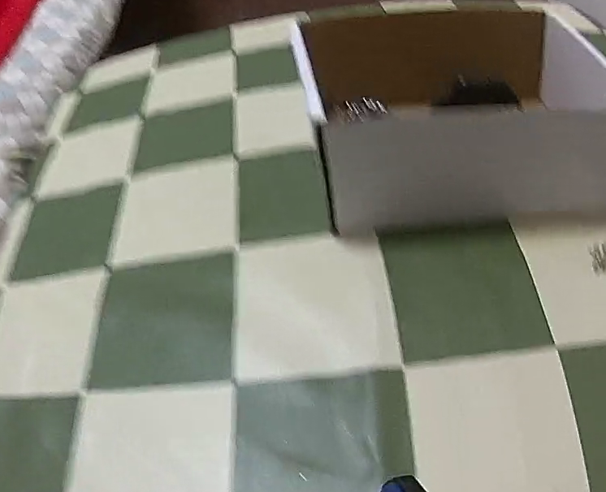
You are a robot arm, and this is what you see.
The point at <523, 148> vs the point at <244, 185>: is the first one farther from the camera? (Y/N)
=> N
Say the depth of the point at <298, 154>. Roughly is fine.
=> Around 31 centimeters
please estimate depth for the point at <88, 415>
Roughly is fine.
=> Around 21 centimeters
Give me the depth of the point at <84, 476>. Roughly is fine.
=> Around 18 centimeters
distance from the point at <244, 185> to the point at <369, 52>? Roughly is fine.
=> Around 12 centimeters
